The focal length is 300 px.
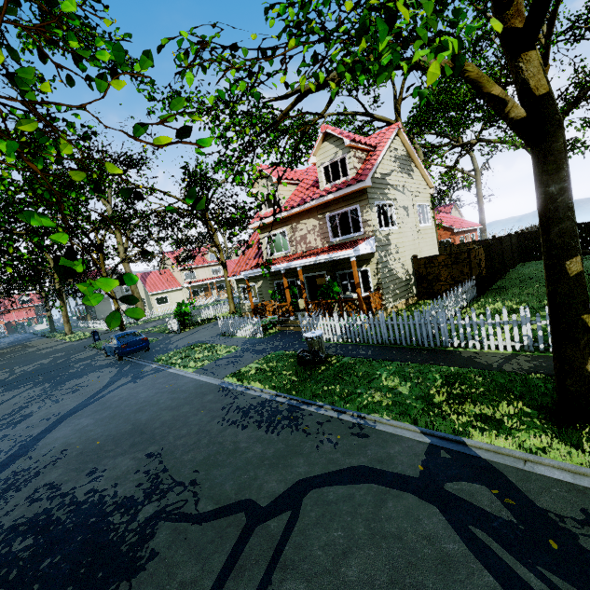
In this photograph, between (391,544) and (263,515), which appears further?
(263,515)

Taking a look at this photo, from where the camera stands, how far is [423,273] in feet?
53.2

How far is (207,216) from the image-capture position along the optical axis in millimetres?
25051

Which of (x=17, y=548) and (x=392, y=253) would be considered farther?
(x=392, y=253)

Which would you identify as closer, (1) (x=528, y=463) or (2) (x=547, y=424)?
(1) (x=528, y=463)

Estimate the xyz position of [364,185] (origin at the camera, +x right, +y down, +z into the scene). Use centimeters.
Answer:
(308, -484, 1315)

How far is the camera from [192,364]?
1298cm

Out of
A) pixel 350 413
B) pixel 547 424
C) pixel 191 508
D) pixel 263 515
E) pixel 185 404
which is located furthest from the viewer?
pixel 185 404

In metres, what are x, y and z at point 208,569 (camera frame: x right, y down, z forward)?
(-1.07, 3.39, 3.69)

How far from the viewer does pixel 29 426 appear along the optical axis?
9.63 meters

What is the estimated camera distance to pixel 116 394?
36.5 ft

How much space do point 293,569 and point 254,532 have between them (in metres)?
0.80

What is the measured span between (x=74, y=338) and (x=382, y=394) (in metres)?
37.7

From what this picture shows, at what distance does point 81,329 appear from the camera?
145 feet

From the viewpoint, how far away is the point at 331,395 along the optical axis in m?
7.60

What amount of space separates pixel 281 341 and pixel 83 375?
10.5m

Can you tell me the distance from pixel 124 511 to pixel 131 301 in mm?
5075

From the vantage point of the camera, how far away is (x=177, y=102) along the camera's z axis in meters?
2.31

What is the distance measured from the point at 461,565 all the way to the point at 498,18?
7740 millimetres

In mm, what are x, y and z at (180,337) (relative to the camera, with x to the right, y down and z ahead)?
(-7781, 2914, 20219)

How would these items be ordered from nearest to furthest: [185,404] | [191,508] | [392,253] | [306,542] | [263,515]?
[306,542], [263,515], [191,508], [185,404], [392,253]

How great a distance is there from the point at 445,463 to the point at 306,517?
2.31 metres

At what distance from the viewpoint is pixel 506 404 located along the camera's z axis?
573 centimetres
